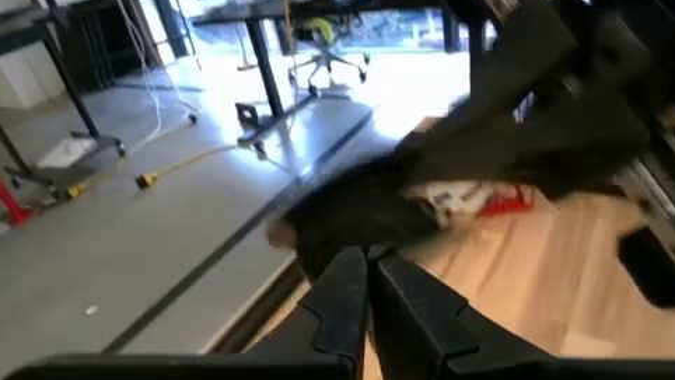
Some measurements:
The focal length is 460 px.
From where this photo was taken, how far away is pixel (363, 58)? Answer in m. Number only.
3.584
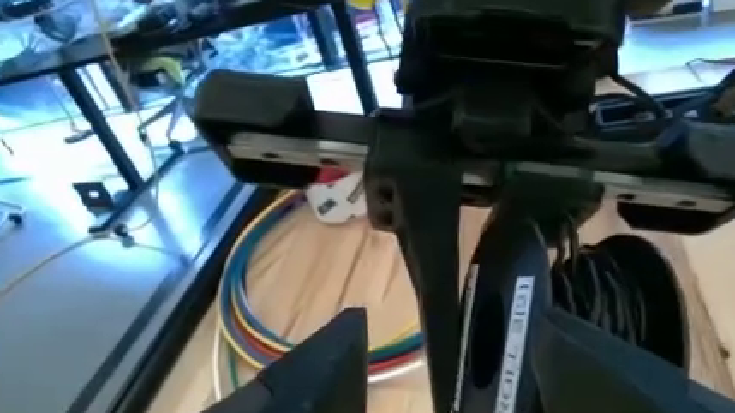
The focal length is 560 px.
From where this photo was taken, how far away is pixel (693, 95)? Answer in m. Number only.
0.600
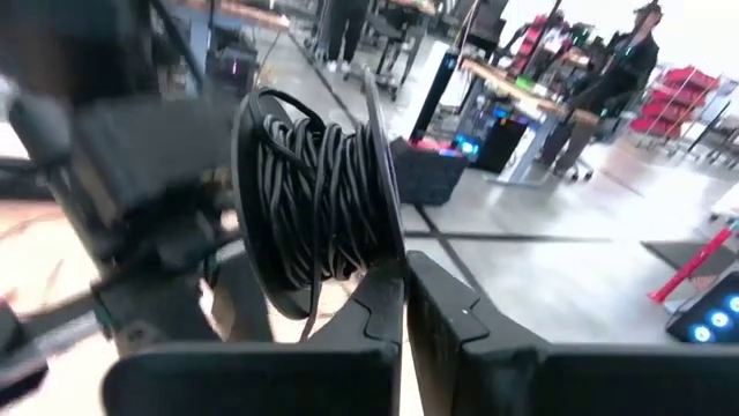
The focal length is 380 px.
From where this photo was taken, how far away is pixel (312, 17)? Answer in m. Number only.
4.555
